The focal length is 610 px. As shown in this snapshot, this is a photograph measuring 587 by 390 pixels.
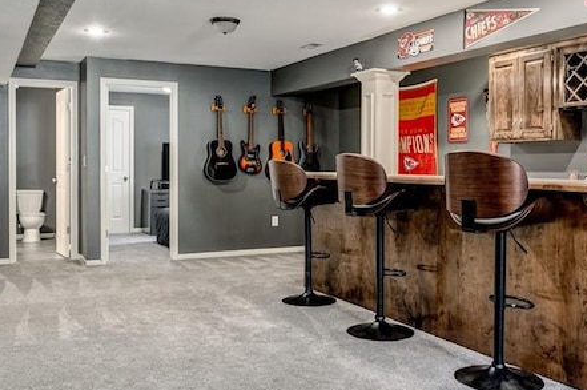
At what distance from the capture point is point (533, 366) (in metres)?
3.05

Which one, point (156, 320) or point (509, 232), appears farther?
point (156, 320)

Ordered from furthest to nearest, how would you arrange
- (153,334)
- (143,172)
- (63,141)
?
(143,172) → (63,141) → (153,334)

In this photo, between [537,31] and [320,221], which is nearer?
[537,31]

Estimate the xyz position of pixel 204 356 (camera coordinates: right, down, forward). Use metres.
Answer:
(-0.49, 0.88, 3.38)

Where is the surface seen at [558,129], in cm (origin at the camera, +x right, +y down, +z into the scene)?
(203, -50, 465)

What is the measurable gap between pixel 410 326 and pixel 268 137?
4.06m

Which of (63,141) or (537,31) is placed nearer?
(537,31)

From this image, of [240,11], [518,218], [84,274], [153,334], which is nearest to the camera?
[518,218]

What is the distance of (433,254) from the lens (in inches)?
145

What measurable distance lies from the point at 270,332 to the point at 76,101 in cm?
432

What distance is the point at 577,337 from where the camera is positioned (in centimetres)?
282

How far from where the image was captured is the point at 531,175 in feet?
17.0

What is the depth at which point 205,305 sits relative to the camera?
15.2 ft

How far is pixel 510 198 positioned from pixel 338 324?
67.7 inches

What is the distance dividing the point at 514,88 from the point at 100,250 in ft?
14.7

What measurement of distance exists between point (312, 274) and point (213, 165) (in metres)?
2.66

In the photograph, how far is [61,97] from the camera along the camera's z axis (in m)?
7.21

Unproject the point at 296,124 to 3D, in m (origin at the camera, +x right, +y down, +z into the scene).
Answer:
(0.03, -0.89, 7.66)

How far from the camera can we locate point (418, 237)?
150 inches

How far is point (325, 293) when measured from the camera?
16.0 feet

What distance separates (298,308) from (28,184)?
590 centimetres

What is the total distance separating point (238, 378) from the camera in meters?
3.02
